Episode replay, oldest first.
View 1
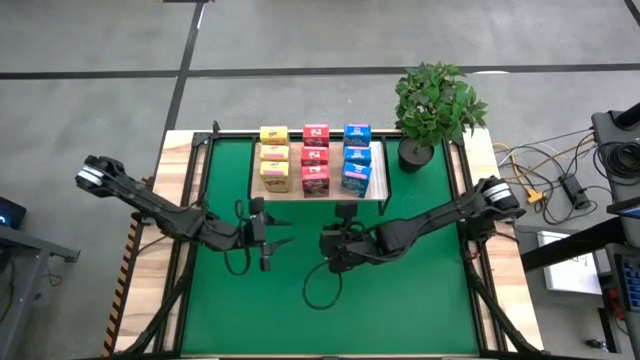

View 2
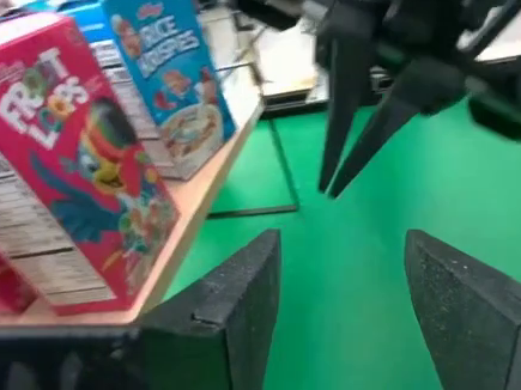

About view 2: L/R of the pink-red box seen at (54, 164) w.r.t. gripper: left
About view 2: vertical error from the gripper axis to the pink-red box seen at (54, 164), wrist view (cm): 0.8 up
